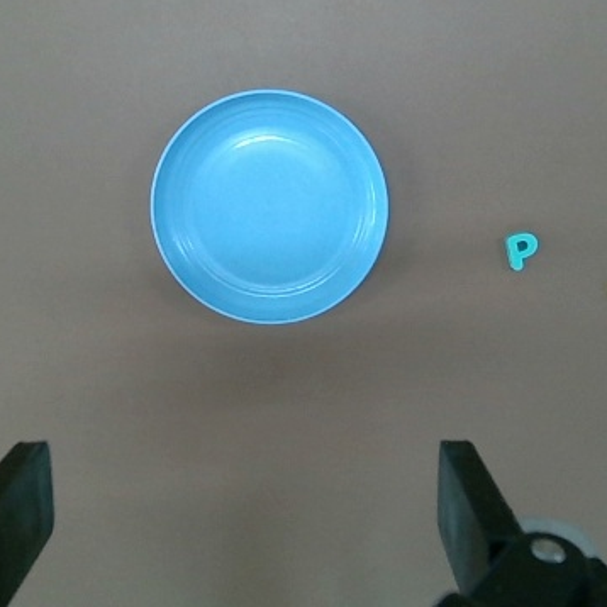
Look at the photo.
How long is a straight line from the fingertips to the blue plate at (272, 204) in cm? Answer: 40.5 cm
